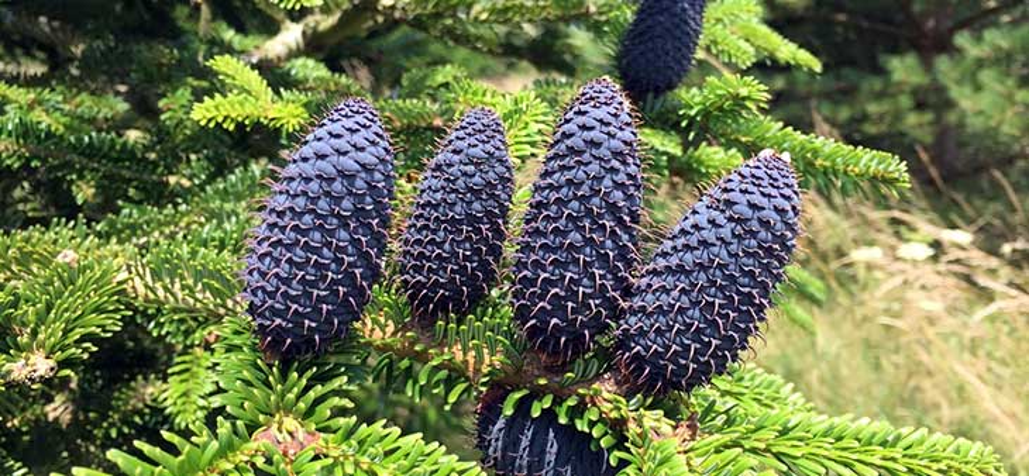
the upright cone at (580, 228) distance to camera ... 38.9 cm.
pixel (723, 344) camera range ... 38.7 cm.
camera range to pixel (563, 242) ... 38.9 cm.
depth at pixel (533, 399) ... 41.0 cm.
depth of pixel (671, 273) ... 38.5 cm.
